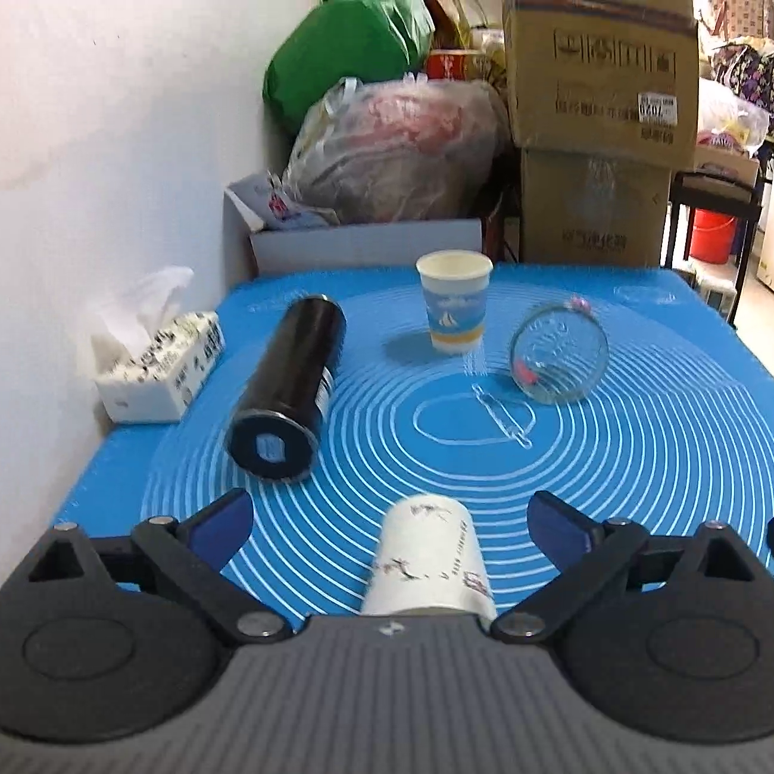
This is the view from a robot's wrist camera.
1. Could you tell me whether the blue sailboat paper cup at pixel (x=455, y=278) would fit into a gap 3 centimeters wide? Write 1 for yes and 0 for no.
0
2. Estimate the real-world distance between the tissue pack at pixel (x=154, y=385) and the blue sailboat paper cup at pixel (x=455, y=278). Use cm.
Estimated: 28.7 centimeters.
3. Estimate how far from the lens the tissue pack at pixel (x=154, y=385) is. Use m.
I'd estimate 0.358 meters.
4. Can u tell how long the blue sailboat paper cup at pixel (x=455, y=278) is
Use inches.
4.0 inches.
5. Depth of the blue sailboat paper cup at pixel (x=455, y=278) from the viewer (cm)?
The blue sailboat paper cup at pixel (x=455, y=278) sits about 38.3 centimeters away.
